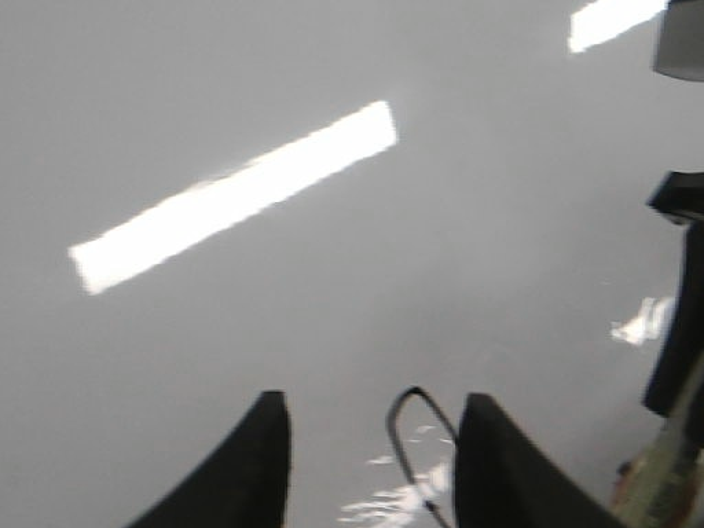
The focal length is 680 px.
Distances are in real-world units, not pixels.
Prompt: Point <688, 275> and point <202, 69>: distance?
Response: Roughly 0.301 m

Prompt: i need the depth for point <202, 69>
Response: Roughly 0.418 m

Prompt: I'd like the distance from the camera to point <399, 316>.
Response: Roughly 0.370 m

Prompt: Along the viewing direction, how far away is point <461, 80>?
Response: Roughly 0.451 m

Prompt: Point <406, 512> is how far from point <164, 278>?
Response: Roughly 0.168 m

